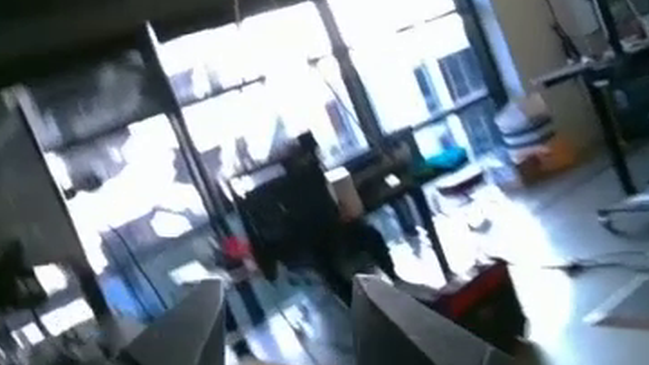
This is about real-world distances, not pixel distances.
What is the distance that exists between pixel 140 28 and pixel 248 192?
1.364 meters

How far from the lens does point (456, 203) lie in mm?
4606

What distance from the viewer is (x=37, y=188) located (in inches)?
42.17

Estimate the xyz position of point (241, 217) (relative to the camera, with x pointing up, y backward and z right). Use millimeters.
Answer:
(-160, -2635, -383)

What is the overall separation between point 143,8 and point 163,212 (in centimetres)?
119.9

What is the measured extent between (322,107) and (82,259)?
3.162 m

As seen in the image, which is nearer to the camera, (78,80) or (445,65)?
(78,80)

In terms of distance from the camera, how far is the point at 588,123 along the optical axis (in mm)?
5031

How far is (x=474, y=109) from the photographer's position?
16.319ft

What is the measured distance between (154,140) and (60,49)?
73.5cm

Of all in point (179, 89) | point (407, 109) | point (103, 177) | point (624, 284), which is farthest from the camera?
point (407, 109)

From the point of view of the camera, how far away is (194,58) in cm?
358.5

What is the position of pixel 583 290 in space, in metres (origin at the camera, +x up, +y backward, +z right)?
(-0.529, -3.067, 1.240)

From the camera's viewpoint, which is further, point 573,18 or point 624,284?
point 573,18

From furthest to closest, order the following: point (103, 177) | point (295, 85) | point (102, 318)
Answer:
1. point (295, 85)
2. point (103, 177)
3. point (102, 318)

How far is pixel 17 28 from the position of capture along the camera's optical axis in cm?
283.3

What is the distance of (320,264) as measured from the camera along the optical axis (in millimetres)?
3139

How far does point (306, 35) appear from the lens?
4.073m

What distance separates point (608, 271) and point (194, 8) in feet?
8.861

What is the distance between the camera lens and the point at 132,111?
330.6cm

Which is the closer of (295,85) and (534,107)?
(295,85)

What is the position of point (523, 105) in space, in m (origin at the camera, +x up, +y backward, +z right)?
(0.599, -4.930, 1.529)

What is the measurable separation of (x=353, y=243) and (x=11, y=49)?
208.7 centimetres
